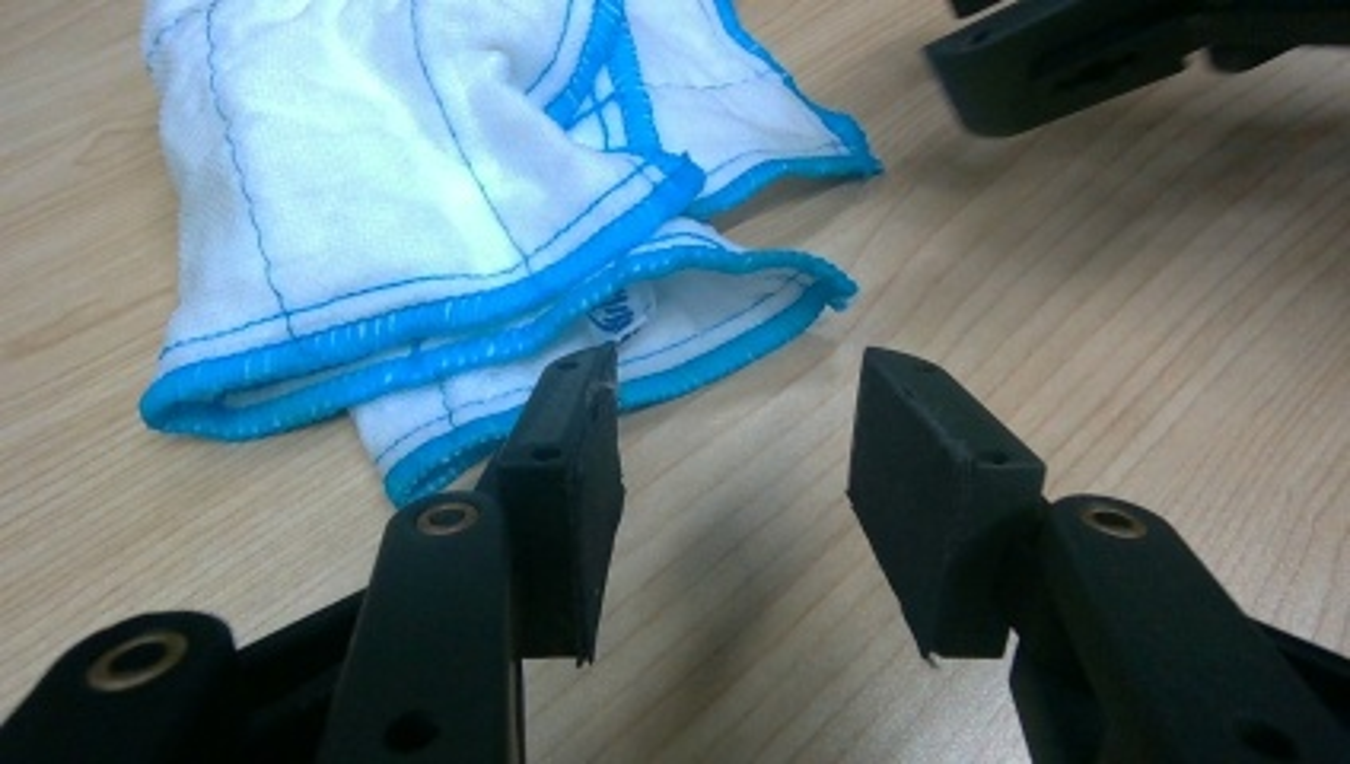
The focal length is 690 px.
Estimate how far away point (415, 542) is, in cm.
6.4
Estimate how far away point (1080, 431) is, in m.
0.14
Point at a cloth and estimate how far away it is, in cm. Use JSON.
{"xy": [447, 160], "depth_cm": 14.5}
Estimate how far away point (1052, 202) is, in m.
0.17
